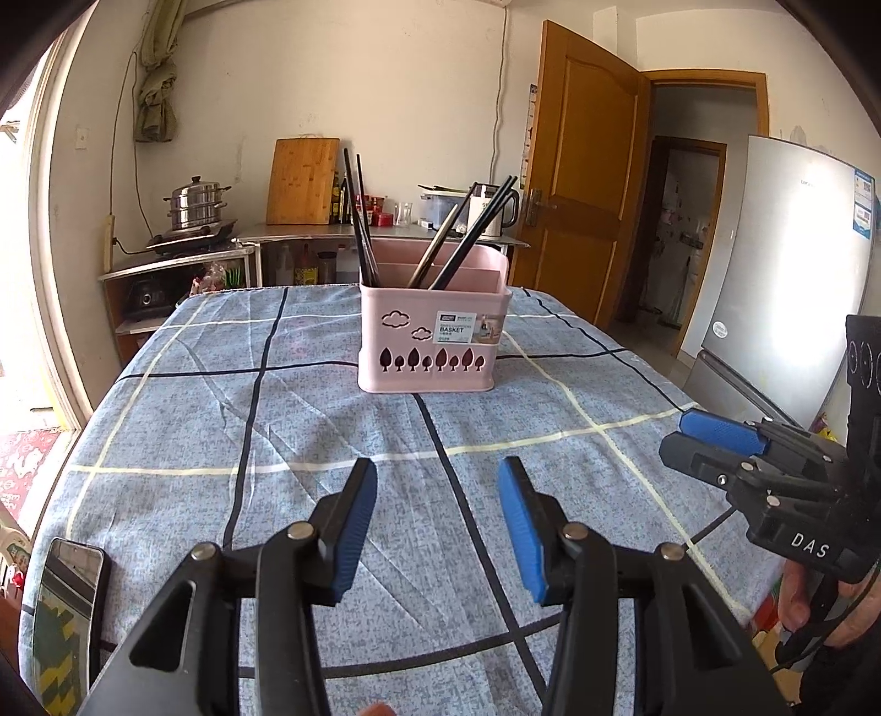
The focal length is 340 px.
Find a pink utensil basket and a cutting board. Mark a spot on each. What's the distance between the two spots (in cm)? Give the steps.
Pink utensil basket: at (423, 341), depth ≈ 32.3 cm
Cutting board: at (301, 180), depth ≈ 126.6 cm
Offset across the image ≈ 105.7 cm
Depth offset = 126.6 - 32.3 = 94.3 cm
Total distance = sqrt(offset across the image^2 + depth offset^2) = sqrt(105.7^2 + 94.3^2) = 141.7 cm
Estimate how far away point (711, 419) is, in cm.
14.9
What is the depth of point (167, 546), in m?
0.150
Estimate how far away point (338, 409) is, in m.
0.296
